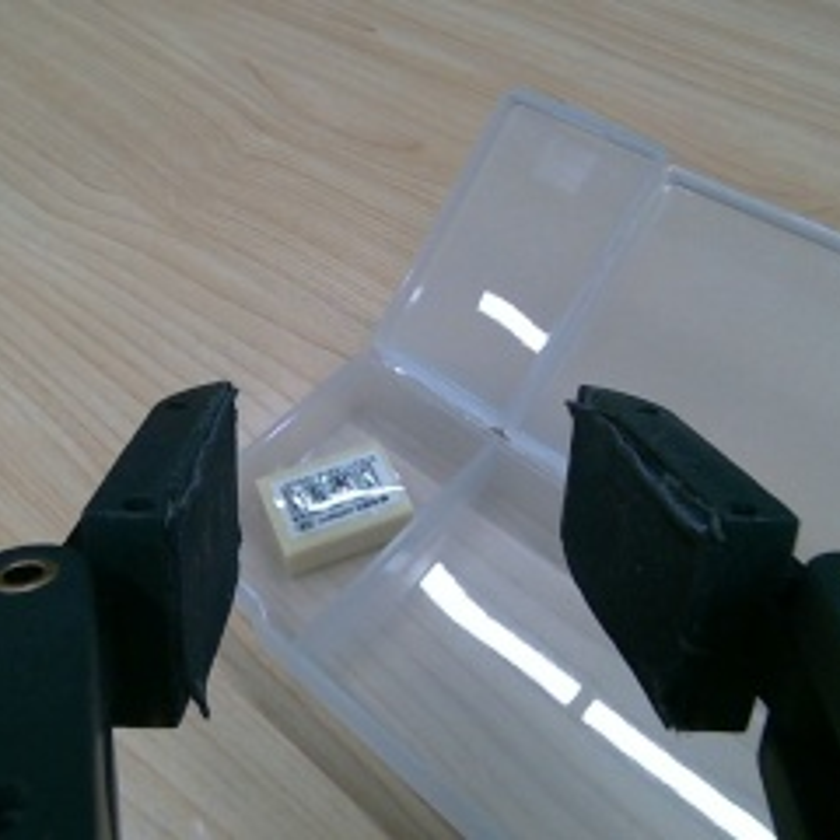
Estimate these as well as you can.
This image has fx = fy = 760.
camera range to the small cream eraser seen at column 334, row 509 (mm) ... 187
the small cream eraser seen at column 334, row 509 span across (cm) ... 3
